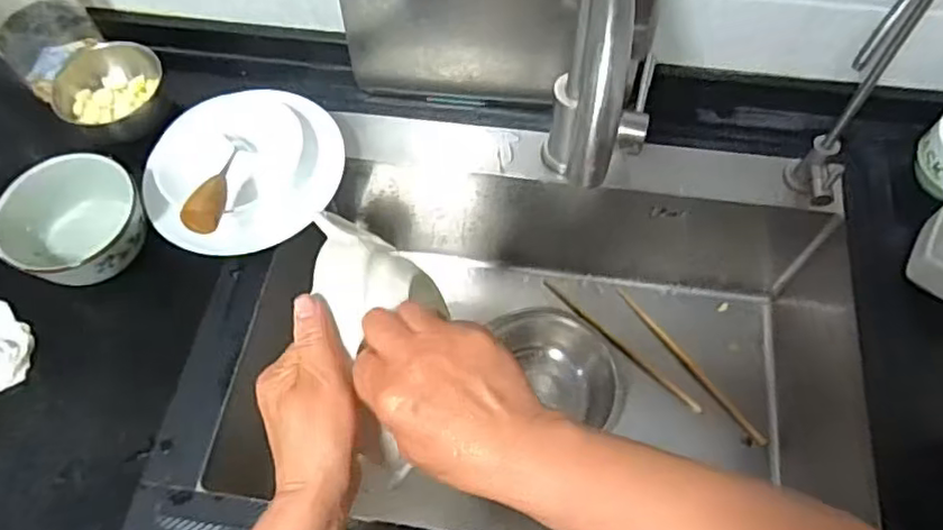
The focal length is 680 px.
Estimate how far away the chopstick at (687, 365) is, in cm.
78.0
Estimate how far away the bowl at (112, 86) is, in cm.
69.9
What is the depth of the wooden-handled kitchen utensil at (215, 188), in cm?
63.1
